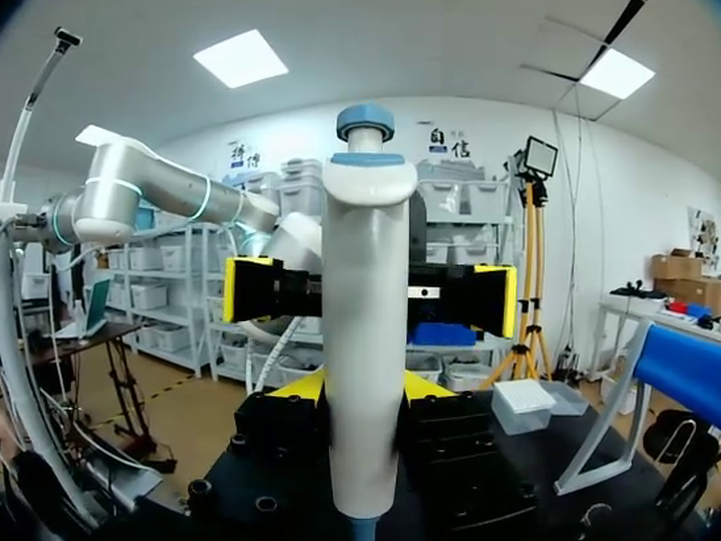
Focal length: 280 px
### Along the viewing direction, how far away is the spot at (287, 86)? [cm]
203.6

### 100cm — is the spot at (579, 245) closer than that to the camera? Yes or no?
No

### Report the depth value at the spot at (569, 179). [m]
1.975

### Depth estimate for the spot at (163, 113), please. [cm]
205.7

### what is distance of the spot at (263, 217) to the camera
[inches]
26.7

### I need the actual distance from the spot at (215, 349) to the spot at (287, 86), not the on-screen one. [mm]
2458

